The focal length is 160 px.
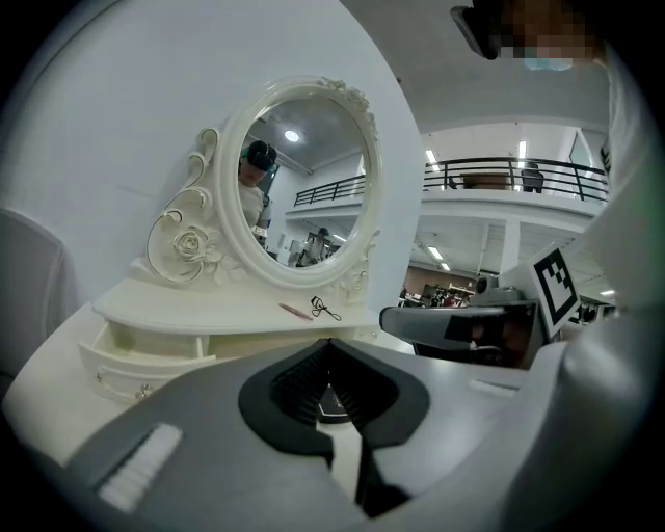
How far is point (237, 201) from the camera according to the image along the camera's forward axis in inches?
10.62

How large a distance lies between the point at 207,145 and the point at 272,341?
44.6 cm

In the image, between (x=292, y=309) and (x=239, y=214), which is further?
(x=292, y=309)

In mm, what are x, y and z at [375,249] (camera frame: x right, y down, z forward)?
(178, -62, 604)

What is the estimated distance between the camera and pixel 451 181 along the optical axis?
239.0 cm

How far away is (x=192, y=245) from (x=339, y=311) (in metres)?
0.411

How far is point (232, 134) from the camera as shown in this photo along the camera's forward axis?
0.738 ft

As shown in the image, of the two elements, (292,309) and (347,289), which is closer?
(292,309)

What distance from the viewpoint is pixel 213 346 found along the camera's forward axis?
24.9cm

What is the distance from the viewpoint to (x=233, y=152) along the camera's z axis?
0.781 feet

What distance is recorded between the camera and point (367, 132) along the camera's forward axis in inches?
18.33

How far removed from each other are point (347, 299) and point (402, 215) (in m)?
0.497

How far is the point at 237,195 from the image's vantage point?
26.7 centimetres

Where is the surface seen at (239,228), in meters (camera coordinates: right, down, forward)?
(-0.181, -0.075, 0.284)

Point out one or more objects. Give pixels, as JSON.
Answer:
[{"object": "small dark compact", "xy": [330, 402]}]

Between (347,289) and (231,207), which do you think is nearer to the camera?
(231,207)

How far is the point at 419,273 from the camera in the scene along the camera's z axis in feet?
17.115

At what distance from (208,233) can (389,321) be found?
0.329 m
